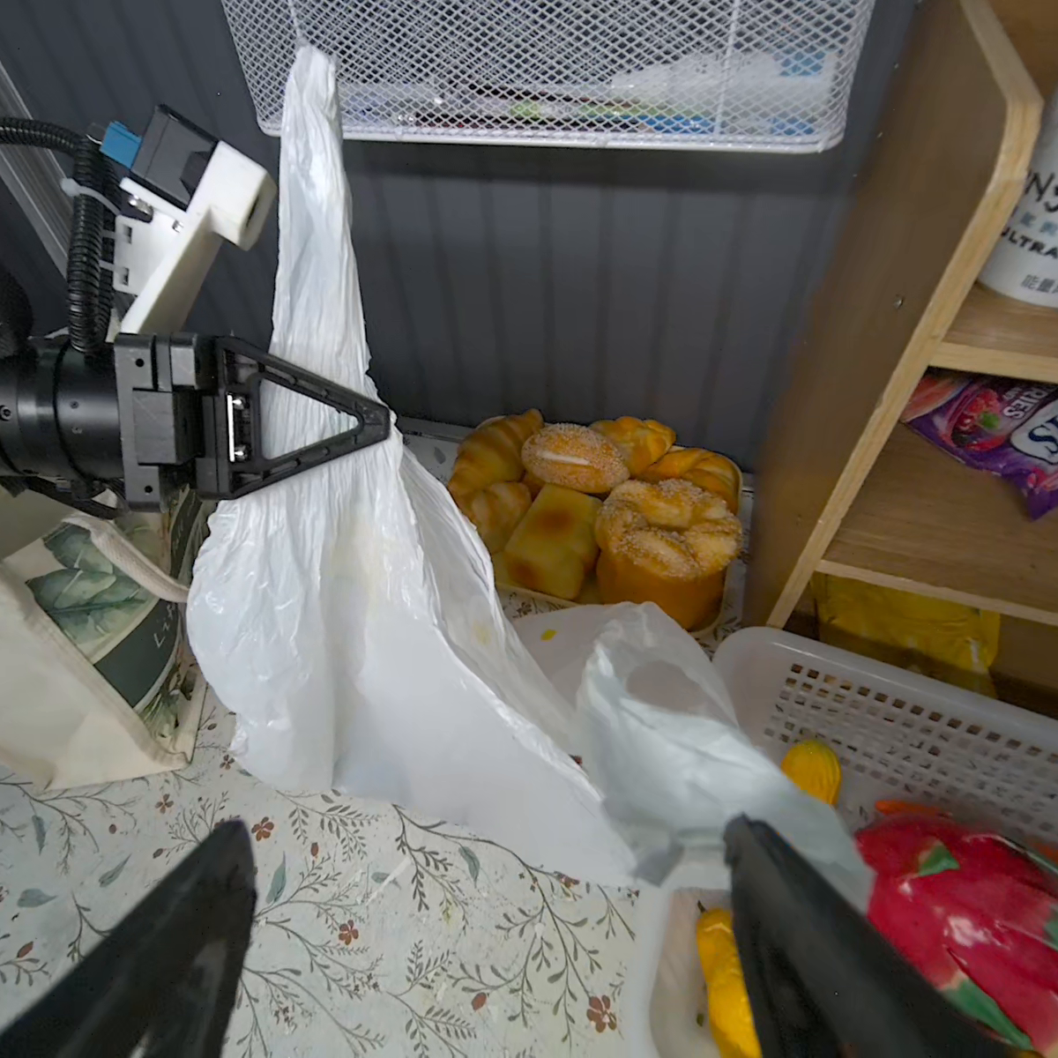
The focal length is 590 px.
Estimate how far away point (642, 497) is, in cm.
53.7
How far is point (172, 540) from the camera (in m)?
0.485
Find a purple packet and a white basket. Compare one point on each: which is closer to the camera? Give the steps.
Purple packet: pixel (1046, 435), depth ≈ 37.7 cm
White basket: pixel (693, 75), depth ≈ 32.5 cm
Depths: 32.5 < 37.7
Answer: white basket
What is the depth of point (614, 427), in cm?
65.0
